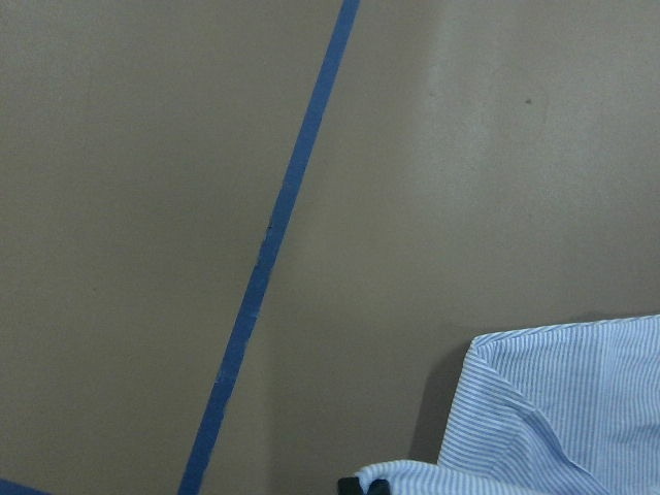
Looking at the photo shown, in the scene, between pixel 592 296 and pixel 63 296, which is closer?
pixel 63 296

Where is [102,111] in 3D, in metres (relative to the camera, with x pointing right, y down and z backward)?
(-0.127, -0.077, -0.268)

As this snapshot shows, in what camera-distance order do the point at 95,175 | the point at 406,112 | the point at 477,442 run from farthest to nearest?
the point at 406,112, the point at 95,175, the point at 477,442

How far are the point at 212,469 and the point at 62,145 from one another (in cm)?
19.0

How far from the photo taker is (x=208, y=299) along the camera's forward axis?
0.25 metres

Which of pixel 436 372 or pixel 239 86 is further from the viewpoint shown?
pixel 239 86

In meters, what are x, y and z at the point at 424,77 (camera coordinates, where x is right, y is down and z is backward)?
(0.056, -0.103, -0.287)

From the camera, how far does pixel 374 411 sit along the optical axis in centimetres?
25.0

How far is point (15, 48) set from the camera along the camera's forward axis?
0.27 metres

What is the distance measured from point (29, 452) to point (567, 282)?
29.5 centimetres

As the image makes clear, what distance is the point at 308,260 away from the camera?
26.1 centimetres

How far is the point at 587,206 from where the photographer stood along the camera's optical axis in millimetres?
280

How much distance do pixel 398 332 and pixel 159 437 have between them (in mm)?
133

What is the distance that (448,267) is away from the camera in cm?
26.7

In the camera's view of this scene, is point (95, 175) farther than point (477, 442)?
Yes

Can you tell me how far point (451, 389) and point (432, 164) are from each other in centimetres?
12.6

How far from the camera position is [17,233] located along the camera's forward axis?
0.25 m

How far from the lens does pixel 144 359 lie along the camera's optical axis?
0.806 feet

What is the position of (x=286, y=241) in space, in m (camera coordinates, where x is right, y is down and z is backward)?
(-0.024, -0.005, -0.262)

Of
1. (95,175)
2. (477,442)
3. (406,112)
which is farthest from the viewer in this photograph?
(406,112)

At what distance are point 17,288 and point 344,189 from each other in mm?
180

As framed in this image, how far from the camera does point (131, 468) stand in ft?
0.77

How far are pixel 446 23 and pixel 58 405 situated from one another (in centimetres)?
30.6
